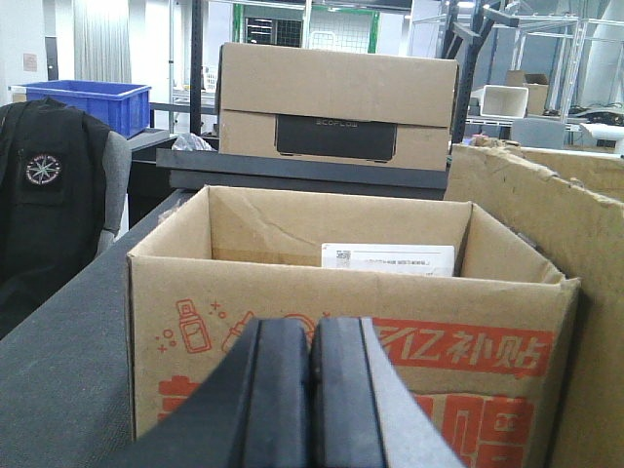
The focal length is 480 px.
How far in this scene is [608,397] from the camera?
0.204 m

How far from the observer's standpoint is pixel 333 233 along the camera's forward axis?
362mm

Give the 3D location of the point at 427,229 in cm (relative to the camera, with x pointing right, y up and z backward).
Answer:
(9.5, -1.2, -36.2)

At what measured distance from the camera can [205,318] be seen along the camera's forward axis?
0.225 metres

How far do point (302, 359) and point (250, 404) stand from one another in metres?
0.014

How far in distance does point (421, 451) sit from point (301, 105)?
0.930 meters

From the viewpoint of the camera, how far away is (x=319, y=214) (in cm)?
35.8

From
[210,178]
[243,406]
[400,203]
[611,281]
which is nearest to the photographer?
[243,406]

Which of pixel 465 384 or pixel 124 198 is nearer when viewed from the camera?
pixel 465 384

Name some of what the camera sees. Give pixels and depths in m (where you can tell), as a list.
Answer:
- dark label (336,139): 0.990 m
- black jacket (44,205): 1.081 m
- blue bin (89,102)
- torn box (556,253): 0.251 m

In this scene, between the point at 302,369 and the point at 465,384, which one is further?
the point at 465,384

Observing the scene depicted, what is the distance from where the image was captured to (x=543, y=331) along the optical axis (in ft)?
0.729

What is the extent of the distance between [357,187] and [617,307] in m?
0.781

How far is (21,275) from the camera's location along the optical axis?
1.056 m

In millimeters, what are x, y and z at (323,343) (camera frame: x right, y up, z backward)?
(4, -24, -89)

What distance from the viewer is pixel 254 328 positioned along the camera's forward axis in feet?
0.311

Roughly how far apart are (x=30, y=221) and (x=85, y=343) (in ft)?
2.463

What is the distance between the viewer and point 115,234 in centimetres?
119.5
